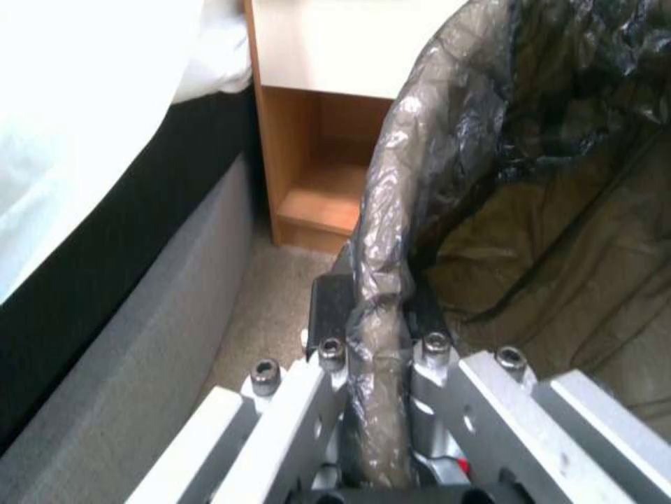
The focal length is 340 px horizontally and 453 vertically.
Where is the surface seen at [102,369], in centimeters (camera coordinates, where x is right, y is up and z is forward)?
(-23.2, -8.6, 34.0)

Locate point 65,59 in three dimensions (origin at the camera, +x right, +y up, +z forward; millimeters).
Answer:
(-162, 89, 204)

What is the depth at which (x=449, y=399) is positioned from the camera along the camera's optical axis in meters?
0.089

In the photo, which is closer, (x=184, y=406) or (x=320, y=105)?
(x=184, y=406)

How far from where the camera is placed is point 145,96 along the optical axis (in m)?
0.248

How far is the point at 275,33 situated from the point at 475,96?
0.457 meters

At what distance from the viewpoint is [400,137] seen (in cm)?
12.0

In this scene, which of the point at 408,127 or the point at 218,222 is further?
the point at 218,222

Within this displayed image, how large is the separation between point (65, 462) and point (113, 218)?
0.576ft

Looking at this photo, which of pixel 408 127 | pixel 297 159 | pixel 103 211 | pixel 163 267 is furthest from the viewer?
pixel 297 159

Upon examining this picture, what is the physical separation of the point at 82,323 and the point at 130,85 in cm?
19.6

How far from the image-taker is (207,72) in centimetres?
46.5

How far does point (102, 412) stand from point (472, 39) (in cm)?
39.3

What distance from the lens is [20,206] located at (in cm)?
19.9

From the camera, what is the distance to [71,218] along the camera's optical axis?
0.227 meters

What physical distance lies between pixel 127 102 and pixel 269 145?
0.425 metres

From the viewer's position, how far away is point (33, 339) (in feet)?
0.940

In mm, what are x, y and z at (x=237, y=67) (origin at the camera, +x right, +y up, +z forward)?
(-146, 216, 521)

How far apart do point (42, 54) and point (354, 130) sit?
76.3 centimetres

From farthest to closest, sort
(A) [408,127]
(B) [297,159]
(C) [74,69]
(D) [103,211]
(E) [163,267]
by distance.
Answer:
(B) [297,159]
(E) [163,267]
(D) [103,211]
(C) [74,69]
(A) [408,127]

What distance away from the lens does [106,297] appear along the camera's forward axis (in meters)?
0.355

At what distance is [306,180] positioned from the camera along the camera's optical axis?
2.650 feet

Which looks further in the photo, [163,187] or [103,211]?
[163,187]
